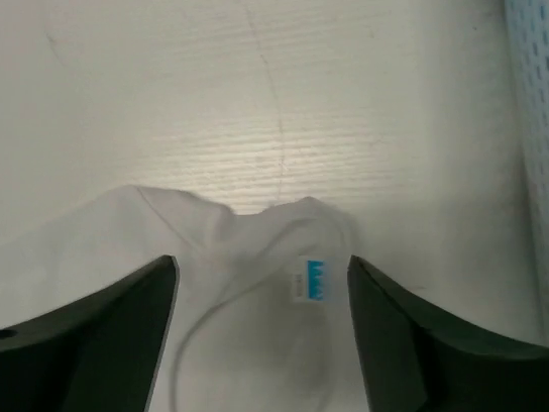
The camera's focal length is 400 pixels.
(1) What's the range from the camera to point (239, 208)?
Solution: ~9.2 inches
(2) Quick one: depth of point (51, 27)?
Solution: ~9.5 inches
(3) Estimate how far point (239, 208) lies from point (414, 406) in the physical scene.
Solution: ~6.6 inches
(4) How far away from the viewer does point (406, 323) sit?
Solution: ~3.3 inches
